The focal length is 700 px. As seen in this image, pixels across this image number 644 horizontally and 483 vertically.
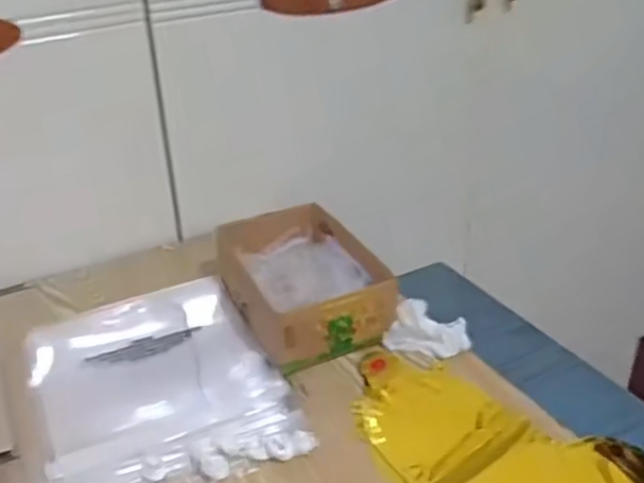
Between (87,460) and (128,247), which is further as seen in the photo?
(128,247)

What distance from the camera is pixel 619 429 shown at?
65.4 cm

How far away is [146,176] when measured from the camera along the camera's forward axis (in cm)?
82.1

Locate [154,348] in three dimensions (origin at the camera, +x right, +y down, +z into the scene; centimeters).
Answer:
(-16.2, 10.4, 66.8)

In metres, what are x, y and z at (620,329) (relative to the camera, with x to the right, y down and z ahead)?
(0.684, 0.203, 1.645)

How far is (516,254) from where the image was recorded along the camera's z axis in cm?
159.8

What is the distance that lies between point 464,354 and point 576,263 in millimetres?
1028

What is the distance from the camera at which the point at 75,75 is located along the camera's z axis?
0.744m

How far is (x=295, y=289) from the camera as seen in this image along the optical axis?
2.376ft

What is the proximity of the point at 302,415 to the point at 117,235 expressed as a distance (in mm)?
357

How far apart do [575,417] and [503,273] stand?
0.949 metres

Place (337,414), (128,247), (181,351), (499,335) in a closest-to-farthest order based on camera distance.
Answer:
(337,414) < (181,351) < (499,335) < (128,247)

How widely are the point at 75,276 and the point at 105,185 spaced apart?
0.111m

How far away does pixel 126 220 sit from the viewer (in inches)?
32.40

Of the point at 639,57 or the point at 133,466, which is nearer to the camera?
the point at 133,466

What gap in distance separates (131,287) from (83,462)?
0.813ft

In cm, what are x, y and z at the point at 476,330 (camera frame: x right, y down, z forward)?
(16.9, 9.7, 77.4)

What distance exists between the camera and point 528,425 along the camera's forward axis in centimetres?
57.5

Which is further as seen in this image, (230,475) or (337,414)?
(337,414)

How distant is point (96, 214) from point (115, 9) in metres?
0.232

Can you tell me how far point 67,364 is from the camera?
637 mm

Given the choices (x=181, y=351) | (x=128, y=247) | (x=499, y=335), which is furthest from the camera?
(x=128, y=247)

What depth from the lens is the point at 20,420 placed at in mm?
579
